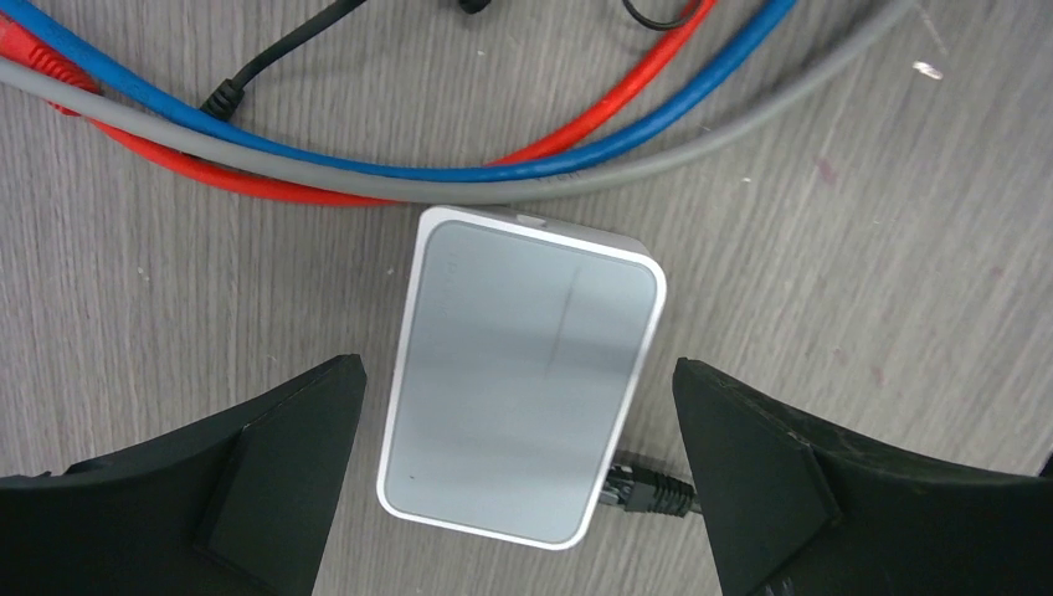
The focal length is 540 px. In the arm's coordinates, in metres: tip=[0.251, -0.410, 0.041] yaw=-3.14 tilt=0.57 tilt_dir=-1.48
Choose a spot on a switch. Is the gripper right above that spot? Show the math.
Switch: pixel (522, 373)
Where the gripper would land: (515, 358)
Offset right in the image ≈ 0.002 m
Offset up in the image ≈ -0.005 m
Image right, in the arm's axes = (cos(yaw), sin(yaw)) = (cos(-3.14), sin(-3.14)) = (-1.000, -0.002)
Image up, in the arm's axes = (-sin(yaw), cos(yaw)) = (0.002, -1.000)
Move = offset right · image right + offset up · image up = 0.002 · (-1.000, -0.002) + (-0.005) · (0.002, -1.000) = (-0.002, 0.005) m
New position = tip + move = (0.251, -0.410) + (-0.002, 0.005) = (0.249, -0.405) m
Distance to move = √((-0.002)² + 0.005²) = 0.005 m
Lined up (within 0.02 m)? 0.005 < 0.02, so yes
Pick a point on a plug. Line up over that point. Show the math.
Plug: pixel (640, 487)
Where the gripper would land: (515, 358)
Offset right in the image ≈ 0.041 m
Offset up in the image ≈ -0.049 m
Image right, in the arm's axes = (cos(yaw), sin(yaw)) = (cos(-3.14), sin(-3.14)) = (-1.000, -0.002)
Image up, in the arm's axes = (-sin(yaw), cos(yaw)) = (0.002, -1.000)
Move = offset right · image right + offset up · image up = 0.041 · (-1.000, -0.002) + (-0.049) · (0.002, -1.000) = (-0.041, 0.049) m
New position = tip + move = (0.251, -0.410) + (-0.041, 0.049) = (0.210, -0.361) m
Distance to move = √((-0.041)² + 0.049²) = 0.064 m
Lined up to begin with (within 0.02 m)? 0.064 ≥ 0.02, so no
